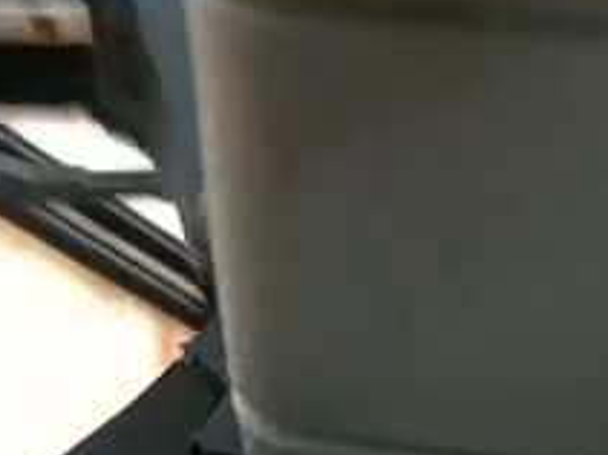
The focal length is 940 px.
As for the spot at (x=76, y=102) and the slide near (x=534, y=27), the farther away is the spot at (x=76, y=102).
Of the spot at (x=327, y=326) and the spot at (x=168, y=4), the camera is closer to the spot at (x=327, y=326).
Between the spot at (x=27, y=197) and the spot at (x=393, y=453), the more distant from the lens is the spot at (x=27, y=197).
